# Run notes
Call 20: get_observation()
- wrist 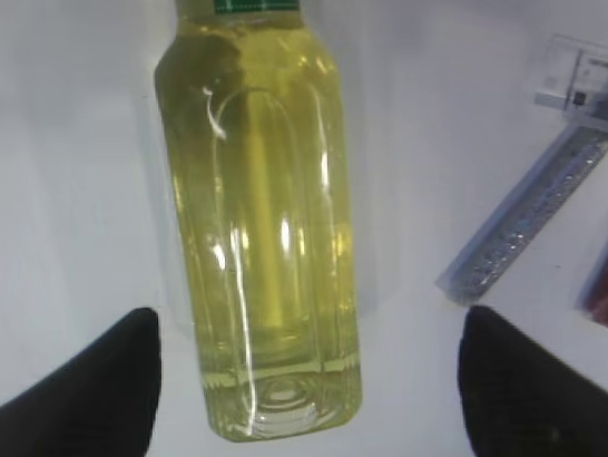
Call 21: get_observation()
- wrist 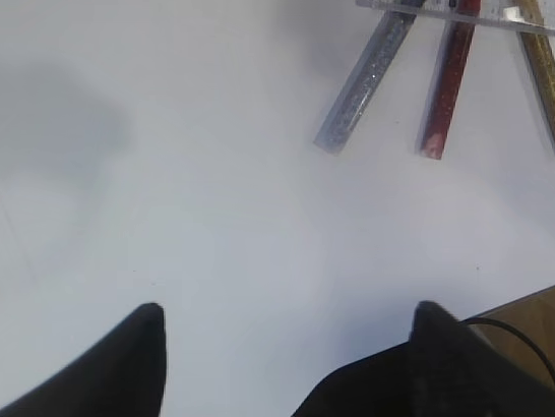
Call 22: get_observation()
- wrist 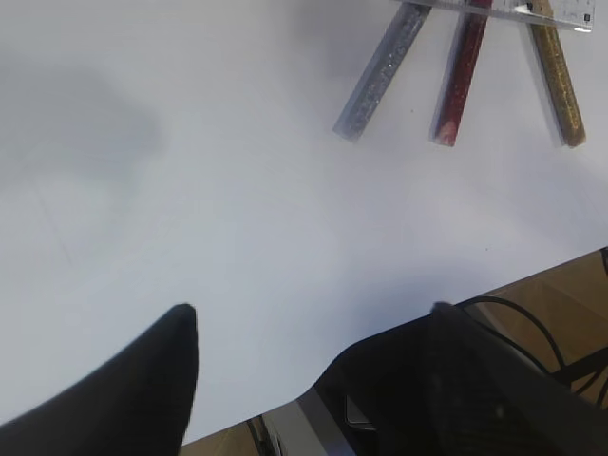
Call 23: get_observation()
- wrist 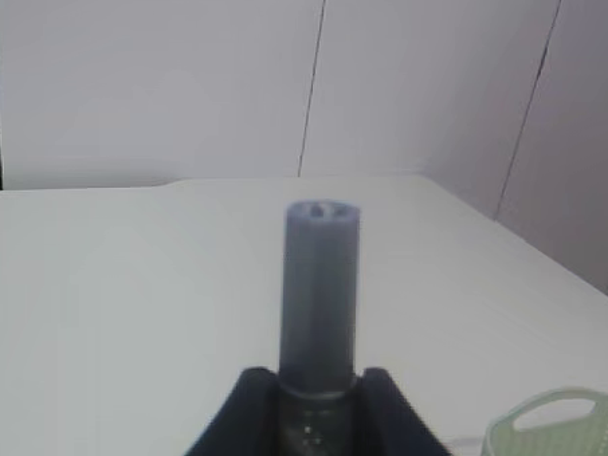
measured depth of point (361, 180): 100.8 cm.
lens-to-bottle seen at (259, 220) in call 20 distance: 17.6 cm.
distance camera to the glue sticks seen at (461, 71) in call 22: 33.0 cm.
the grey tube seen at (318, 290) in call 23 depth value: 10.0 cm.
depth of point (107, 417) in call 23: 47.3 cm.
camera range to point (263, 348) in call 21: 32.8 cm.
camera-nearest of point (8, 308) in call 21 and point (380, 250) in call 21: Point (8, 308) in call 21.
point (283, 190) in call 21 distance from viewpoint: 32.1 cm.
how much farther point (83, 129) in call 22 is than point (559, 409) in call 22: 20.7 cm.
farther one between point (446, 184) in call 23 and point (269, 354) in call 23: Point (446, 184) in call 23.
